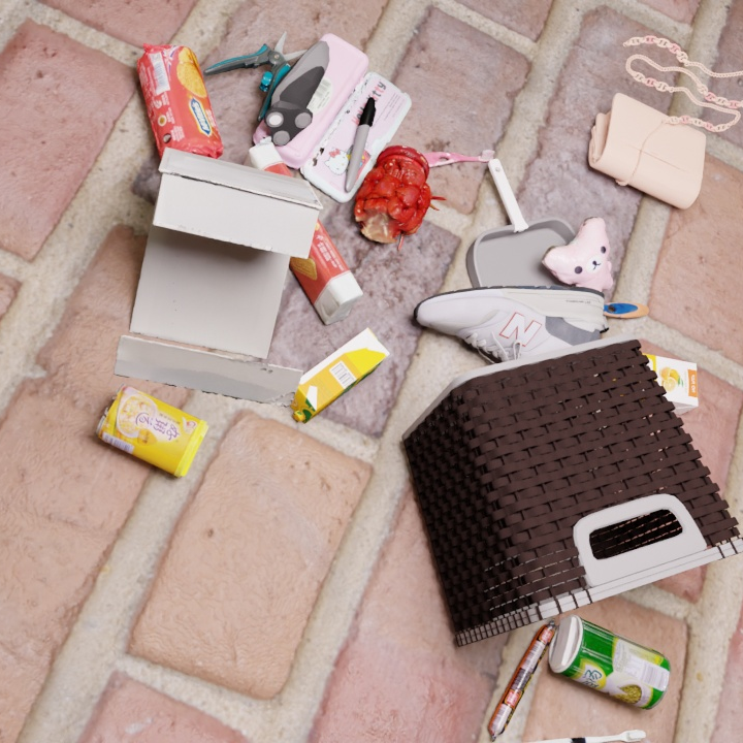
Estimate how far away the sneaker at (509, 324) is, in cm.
114.1
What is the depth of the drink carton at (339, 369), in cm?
109.8
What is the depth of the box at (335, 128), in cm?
122.5
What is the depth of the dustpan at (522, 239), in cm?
123.3
